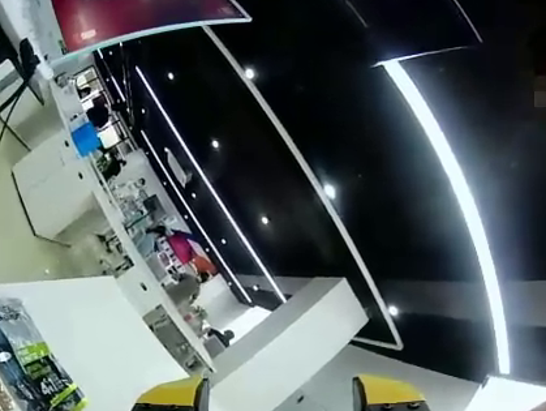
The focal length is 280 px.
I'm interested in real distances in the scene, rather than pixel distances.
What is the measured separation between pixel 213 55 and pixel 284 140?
1665mm

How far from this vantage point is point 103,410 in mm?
232

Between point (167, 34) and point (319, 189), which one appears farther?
point (167, 34)

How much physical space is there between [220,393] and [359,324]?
5.922 ft

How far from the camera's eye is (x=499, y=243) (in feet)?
4.895

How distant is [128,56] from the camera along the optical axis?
14.449 feet

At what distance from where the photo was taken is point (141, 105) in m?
4.959

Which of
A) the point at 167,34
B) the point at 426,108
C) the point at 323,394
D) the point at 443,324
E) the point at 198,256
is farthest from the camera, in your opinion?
the point at 198,256

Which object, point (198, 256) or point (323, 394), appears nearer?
point (323, 394)

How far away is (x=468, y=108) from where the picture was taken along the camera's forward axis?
1.366 metres

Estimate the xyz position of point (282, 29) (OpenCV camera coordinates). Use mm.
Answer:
(77, -1743, 2297)

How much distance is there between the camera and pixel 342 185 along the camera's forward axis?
2.687 metres

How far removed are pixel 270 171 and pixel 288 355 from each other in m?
2.218

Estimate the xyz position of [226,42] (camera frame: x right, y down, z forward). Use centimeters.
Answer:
(-56.2, -201.1, 289.8)

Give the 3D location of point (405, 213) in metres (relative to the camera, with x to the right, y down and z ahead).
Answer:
(1.168, 0.035, 2.233)

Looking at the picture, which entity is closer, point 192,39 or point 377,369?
point 377,369

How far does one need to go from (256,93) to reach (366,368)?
3664 millimetres

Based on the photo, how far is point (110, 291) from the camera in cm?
71.5

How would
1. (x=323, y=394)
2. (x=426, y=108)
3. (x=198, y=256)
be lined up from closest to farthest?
(x=426, y=108) < (x=323, y=394) < (x=198, y=256)

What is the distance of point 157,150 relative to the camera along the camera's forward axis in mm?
5137

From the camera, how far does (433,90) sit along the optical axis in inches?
58.71

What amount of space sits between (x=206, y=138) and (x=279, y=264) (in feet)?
7.727

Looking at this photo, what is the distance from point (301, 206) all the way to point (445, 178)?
184.9cm
